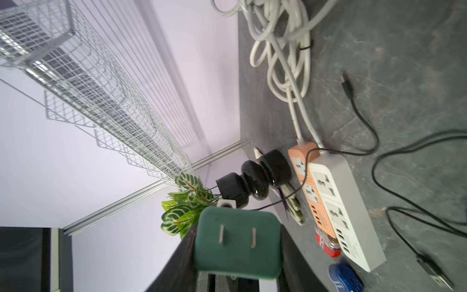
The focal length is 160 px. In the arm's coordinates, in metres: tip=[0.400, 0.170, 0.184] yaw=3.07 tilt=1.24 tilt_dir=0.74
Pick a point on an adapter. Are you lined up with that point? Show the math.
Adapter: at (237, 240)
Where the gripper would land if it went straight down: (443, 112)
Gap right in the image ≈ -0.001 m
Gap up in the image ≈ 0.022 m, after correcting for the viewing angle (in raw pixels, the point is below the landing spot)
Image right, in the arm's axes = (cos(yaw), sin(yaw)) = (cos(3.07), sin(3.07)) = (-0.997, 0.072)
Image up, in the arm's axes = (-sin(yaw), cos(yaw)) = (-0.072, -0.997)
Move = gap right * image right + gap up * image up = -0.001 * (-0.997, 0.072) + 0.022 * (-0.072, -0.997) = (-0.001, -0.022) m
Target = tip + move = (0.400, 0.170) + (-0.001, -0.022) = (0.399, 0.148) m
Distance to move = sqrt((-0.001)^2 + (-0.022)^2) = 0.022 m
Lined up (within 0.02 m)? 0.022 >= 0.02, so no
